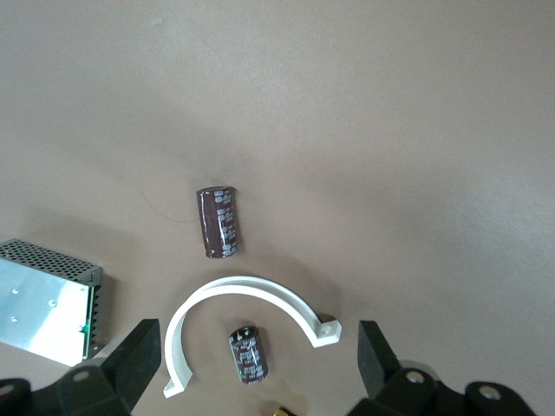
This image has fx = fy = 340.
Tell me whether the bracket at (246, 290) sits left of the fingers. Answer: Yes.
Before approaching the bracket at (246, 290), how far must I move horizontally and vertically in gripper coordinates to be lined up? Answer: Left: 2.1 cm, down: 2.3 cm.
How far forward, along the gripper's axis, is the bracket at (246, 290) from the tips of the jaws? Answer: 14.3 cm.
